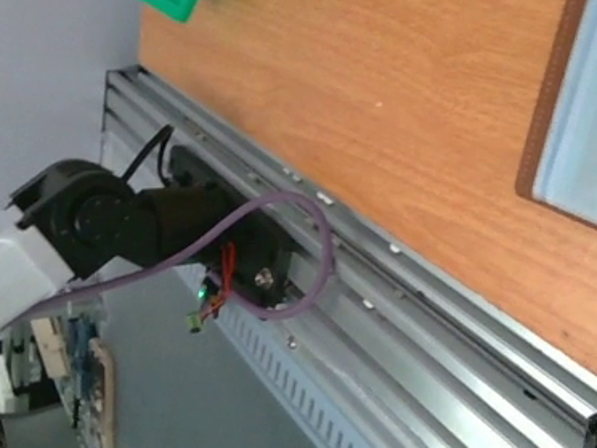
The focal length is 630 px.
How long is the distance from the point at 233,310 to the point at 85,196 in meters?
0.159

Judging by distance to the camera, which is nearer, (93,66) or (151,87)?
(151,87)

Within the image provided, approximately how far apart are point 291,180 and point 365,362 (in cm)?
13.4

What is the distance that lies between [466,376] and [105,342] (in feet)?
1.988

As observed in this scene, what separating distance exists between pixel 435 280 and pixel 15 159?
1.861 feet

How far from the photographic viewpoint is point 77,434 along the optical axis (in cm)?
100.4

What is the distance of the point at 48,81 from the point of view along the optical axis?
2.315 feet

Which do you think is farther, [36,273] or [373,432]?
[36,273]

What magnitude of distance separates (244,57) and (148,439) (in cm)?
45.8

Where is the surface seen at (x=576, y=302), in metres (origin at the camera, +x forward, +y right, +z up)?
(0.268, 0.118, -0.033)

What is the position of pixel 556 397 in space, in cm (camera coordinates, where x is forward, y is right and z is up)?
(28.4, 11.6, -7.8)

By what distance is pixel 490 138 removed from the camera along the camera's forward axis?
0.298 meters

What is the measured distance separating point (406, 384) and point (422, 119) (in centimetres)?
14.7

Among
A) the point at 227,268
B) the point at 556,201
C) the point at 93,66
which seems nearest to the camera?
the point at 556,201

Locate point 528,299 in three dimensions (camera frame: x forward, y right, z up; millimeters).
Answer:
(288, 105, -34)

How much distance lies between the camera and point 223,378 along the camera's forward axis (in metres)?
0.541

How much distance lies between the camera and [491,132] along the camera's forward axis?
29.7cm

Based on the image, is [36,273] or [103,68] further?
[103,68]

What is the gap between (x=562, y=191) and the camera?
0.257m

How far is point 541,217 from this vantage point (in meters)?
0.279

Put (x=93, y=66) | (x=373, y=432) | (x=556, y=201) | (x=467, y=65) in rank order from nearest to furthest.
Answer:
(x=556, y=201), (x=467, y=65), (x=373, y=432), (x=93, y=66)

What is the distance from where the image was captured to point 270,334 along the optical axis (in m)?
0.471

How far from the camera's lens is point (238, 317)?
51.0 cm
